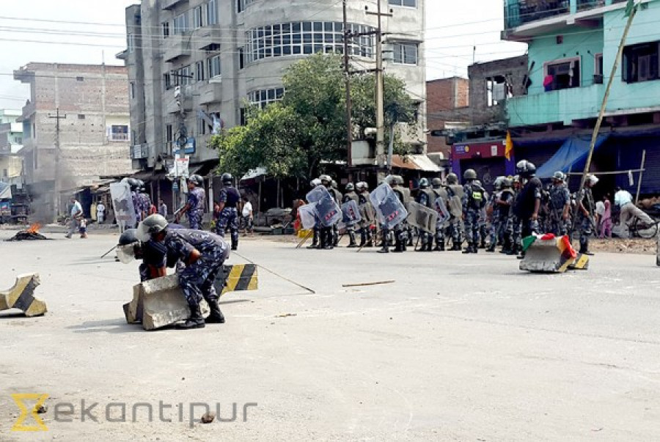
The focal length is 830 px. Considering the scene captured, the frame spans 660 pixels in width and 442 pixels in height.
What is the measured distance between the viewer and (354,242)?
25.1m

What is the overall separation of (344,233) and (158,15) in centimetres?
3694

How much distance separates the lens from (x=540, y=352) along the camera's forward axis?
25.7 ft

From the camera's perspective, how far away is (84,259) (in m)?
21.1

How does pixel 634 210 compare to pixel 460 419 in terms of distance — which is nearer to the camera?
pixel 460 419

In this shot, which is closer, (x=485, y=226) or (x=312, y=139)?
(x=485, y=226)

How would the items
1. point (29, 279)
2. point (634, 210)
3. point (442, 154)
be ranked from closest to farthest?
point (29, 279) → point (634, 210) → point (442, 154)

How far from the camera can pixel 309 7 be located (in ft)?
145

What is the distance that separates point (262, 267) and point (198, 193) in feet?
14.4

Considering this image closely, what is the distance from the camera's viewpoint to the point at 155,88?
60.7 meters

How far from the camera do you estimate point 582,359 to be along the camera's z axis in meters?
7.48

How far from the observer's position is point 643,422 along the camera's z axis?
545 cm

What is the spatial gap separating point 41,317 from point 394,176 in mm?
12409

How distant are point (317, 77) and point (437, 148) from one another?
1623 centimetres

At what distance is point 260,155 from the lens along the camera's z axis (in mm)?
37219

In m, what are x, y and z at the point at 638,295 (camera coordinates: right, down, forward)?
(4.30, 1.03, 11.60)

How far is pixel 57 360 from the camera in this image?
8.01m

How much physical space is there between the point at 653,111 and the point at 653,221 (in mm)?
5193

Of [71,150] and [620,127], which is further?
[71,150]

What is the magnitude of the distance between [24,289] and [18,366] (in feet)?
11.9

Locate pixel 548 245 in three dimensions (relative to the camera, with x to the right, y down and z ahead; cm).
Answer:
(377, 42, 1434)

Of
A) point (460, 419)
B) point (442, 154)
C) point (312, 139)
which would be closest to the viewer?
point (460, 419)

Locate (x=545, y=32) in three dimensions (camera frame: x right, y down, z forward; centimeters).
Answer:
(885, -772, 3409)
